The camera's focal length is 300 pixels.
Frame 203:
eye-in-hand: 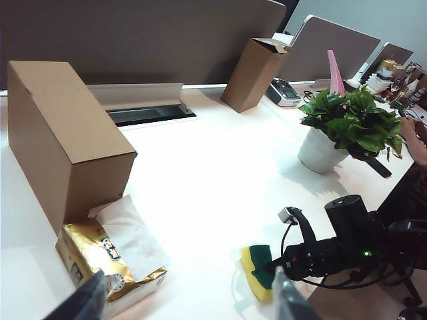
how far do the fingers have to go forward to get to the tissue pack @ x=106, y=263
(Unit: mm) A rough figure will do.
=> 226 mm.
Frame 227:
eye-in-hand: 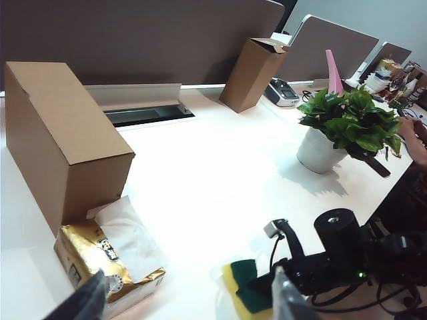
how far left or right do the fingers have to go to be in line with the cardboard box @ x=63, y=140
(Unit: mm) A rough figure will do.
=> Left by 194 mm.
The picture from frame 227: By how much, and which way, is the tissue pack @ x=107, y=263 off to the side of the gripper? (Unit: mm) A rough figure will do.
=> Left by 144 mm.
